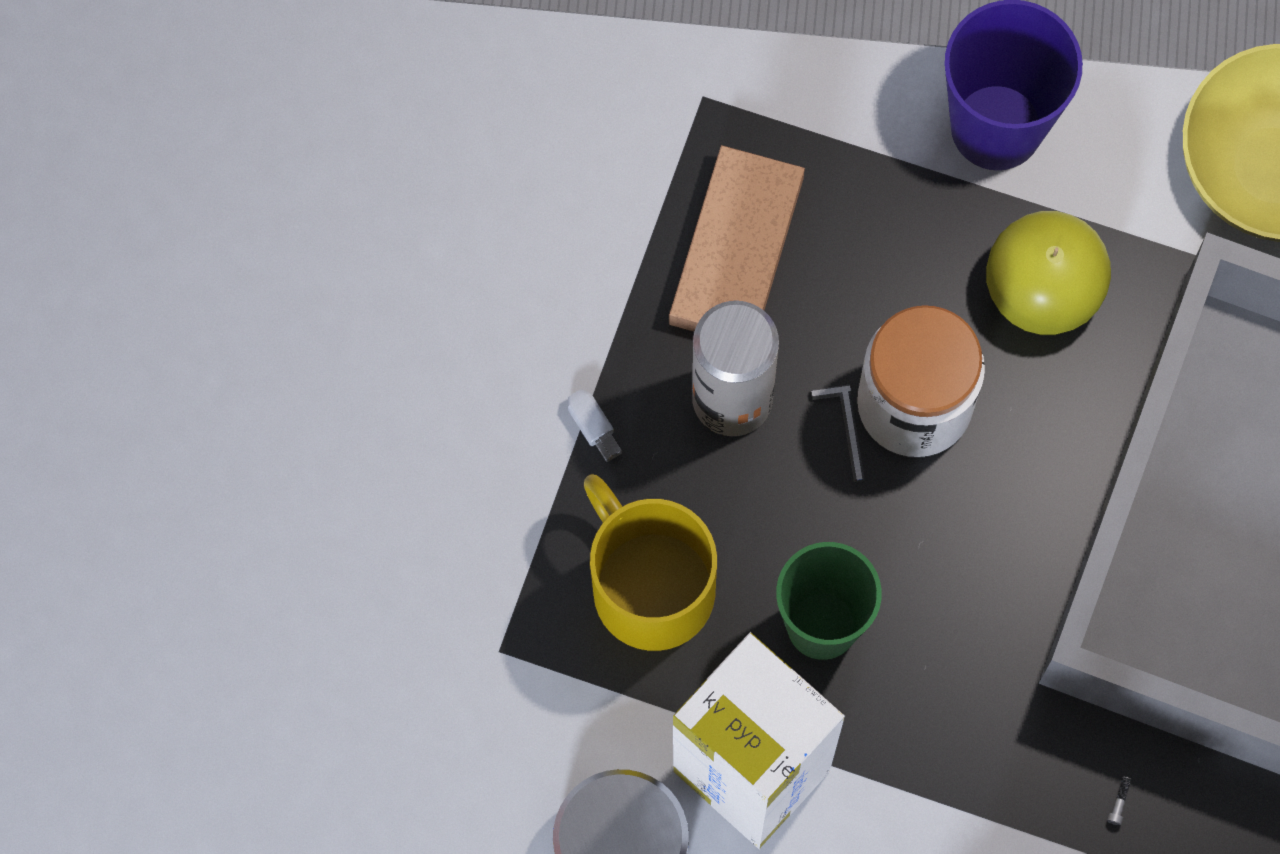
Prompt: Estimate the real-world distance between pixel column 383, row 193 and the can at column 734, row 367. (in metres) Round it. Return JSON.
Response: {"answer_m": 0.3}

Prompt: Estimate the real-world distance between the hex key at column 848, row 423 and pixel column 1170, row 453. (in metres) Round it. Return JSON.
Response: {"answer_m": 0.2}

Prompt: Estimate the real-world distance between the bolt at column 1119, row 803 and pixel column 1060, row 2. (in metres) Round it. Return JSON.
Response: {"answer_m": 1.3}

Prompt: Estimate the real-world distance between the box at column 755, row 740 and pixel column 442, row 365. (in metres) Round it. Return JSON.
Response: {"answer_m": 0.4}

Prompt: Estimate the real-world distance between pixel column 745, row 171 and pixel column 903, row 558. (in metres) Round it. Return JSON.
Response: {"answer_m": 0.3}

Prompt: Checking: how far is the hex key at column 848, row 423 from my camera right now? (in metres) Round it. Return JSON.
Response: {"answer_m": 2.1}

